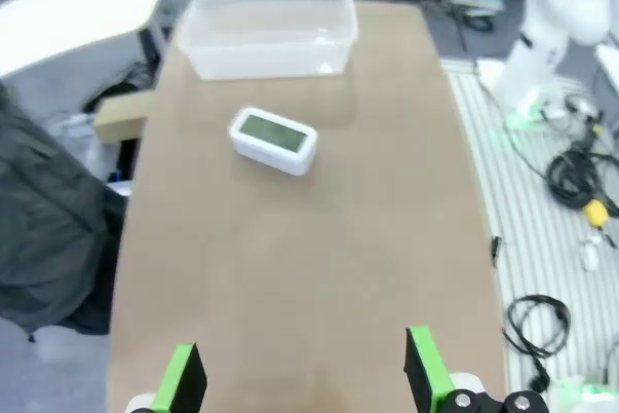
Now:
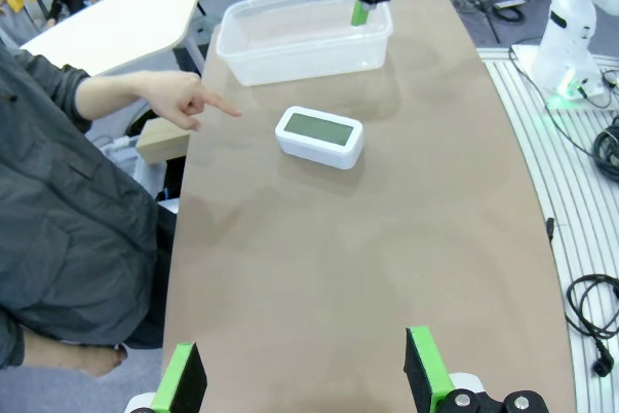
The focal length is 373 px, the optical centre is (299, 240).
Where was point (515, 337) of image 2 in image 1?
[452, 351]
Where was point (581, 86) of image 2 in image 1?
[542, 108]
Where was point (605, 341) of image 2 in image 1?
[542, 360]
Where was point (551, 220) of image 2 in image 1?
[498, 238]
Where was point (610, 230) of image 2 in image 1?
[556, 251]
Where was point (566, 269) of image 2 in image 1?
[509, 288]
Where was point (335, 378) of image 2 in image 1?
[274, 381]
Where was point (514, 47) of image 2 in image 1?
[479, 62]
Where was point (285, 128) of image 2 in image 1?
[241, 130]
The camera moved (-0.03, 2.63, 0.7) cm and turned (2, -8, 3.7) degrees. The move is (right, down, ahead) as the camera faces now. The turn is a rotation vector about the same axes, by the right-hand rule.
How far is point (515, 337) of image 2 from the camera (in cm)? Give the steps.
In image 1: (452, 351)
Lens distortion: too large to triangulate
Depth by eye ≈ 44.1 cm
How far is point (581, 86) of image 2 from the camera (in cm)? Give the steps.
In image 1: (542, 108)
Lens distortion: too large to triangulate
Depth by eye ≈ 66.9 cm
